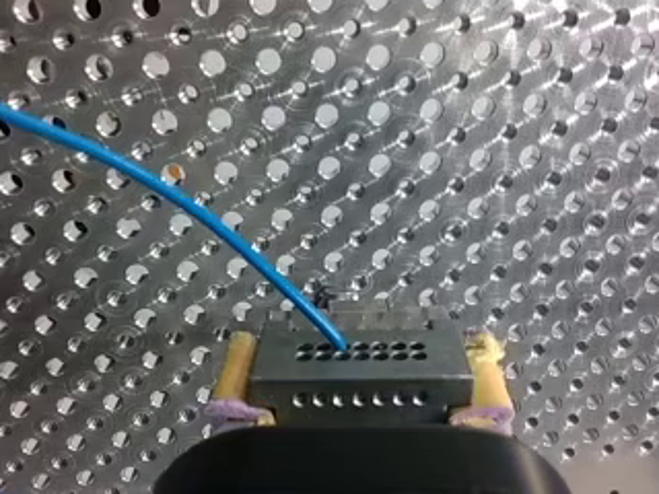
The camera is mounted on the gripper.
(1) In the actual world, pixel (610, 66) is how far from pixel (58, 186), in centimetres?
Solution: 21.5cm
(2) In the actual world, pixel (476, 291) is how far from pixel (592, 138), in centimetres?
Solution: 7.7cm
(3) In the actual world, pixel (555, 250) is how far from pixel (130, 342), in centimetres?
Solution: 18.4cm
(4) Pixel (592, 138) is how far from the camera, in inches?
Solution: 9.5in
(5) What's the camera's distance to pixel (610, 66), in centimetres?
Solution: 23.6cm
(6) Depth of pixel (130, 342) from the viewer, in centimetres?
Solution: 26.6cm
